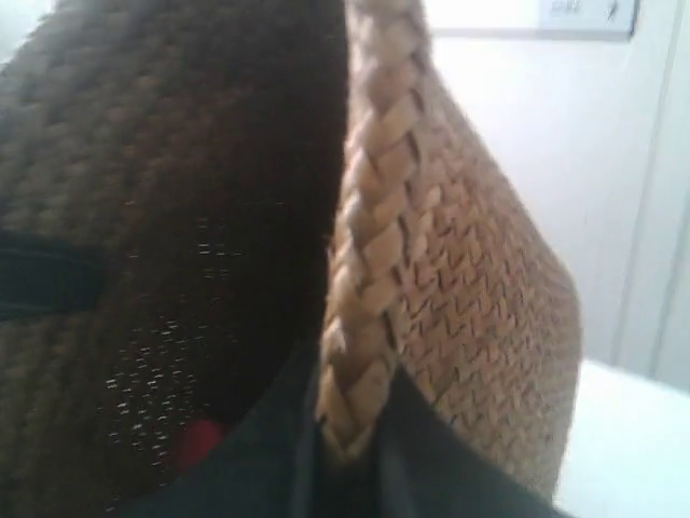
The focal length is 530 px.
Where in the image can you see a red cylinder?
[198, 440]

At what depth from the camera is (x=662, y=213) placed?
0.67 meters

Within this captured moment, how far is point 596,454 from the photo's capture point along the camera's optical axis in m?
0.54

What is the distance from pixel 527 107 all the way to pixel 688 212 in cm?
23.5

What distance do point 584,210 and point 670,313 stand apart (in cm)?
16.8

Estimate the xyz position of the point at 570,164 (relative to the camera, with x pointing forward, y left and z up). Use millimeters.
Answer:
(719, -305, 96)

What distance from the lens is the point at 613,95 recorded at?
65.8 centimetres

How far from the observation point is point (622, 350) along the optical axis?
74.5 cm

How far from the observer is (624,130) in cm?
66.3

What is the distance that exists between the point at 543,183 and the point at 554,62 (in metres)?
0.16

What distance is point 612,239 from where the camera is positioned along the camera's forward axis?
71.8 cm

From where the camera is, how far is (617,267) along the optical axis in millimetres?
727

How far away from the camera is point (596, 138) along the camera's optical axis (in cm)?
68.7

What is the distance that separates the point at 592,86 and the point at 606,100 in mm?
25

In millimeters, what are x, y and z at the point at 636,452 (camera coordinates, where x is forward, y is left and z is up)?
(537, -293, -217)
